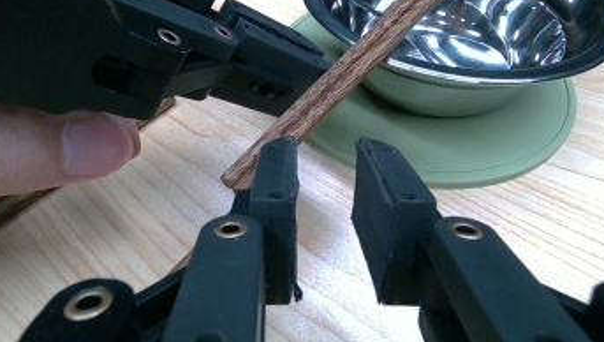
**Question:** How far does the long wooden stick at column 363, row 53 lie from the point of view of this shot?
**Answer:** 12.4 centimetres

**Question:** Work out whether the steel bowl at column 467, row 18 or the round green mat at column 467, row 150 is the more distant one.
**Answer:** the steel bowl

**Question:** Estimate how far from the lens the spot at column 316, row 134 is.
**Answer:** 18.1 centimetres

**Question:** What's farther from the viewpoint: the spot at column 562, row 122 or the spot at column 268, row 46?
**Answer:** the spot at column 562, row 122

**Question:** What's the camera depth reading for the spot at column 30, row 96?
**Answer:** 7.4 centimetres

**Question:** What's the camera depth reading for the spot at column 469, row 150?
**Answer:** 17.4 centimetres

